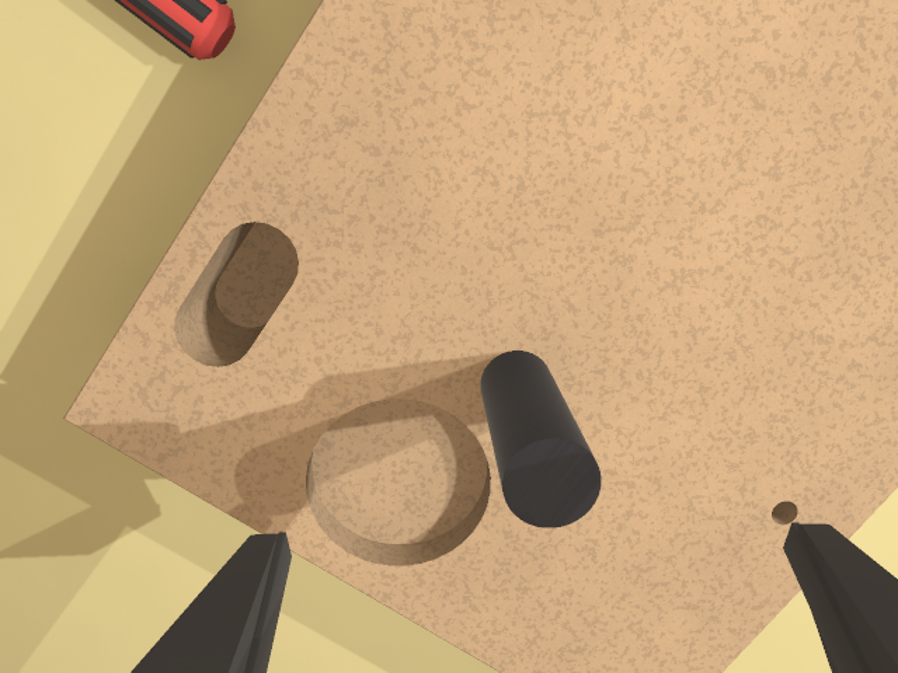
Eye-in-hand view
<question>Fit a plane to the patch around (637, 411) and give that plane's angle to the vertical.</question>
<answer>90 deg.</answer>
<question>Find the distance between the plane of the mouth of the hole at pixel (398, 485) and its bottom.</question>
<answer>12 mm.</answer>
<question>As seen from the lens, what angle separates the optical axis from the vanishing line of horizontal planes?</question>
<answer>74 deg.</answer>
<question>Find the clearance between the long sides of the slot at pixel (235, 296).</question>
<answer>21 mm.</answer>
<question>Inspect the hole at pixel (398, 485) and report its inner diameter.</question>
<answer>52 mm.</answer>
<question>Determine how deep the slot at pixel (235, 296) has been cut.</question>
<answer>40 mm.</answer>
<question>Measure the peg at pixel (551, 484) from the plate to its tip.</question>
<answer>58 mm.</answer>
